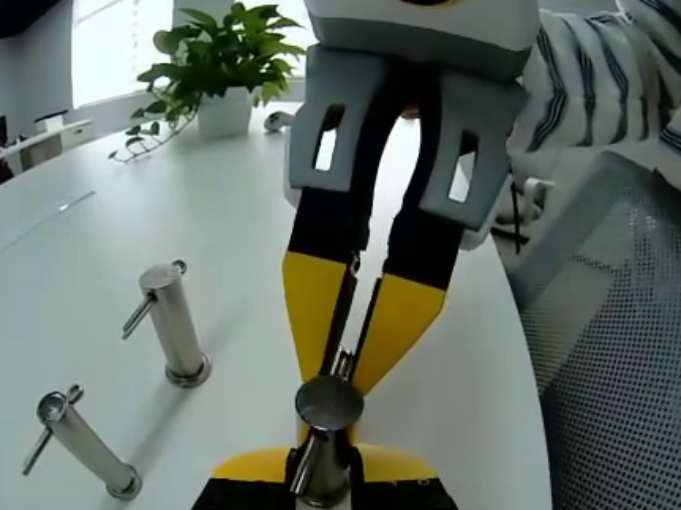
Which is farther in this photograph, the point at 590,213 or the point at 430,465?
the point at 590,213

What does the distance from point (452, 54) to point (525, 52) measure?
25 millimetres

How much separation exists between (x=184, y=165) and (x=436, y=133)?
537 millimetres

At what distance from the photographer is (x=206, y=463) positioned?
0.390ft

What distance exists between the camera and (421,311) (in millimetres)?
99

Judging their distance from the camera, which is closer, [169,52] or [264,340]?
[264,340]

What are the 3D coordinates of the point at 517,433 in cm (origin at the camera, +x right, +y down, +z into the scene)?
(10.0, 9.3, 14.5)

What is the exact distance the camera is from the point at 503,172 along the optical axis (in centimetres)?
10.0

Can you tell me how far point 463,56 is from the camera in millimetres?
94

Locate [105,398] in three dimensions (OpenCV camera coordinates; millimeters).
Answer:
(-128, 74, 136)

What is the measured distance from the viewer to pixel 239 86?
672mm

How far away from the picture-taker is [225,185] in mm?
433

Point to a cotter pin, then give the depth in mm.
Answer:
[335,382], 92 mm

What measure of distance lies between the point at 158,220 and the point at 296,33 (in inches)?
91.04

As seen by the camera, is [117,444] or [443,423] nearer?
[117,444]

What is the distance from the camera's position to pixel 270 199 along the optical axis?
0.392 metres

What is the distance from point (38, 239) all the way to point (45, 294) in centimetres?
15.5

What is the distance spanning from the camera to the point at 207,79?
2.060 feet
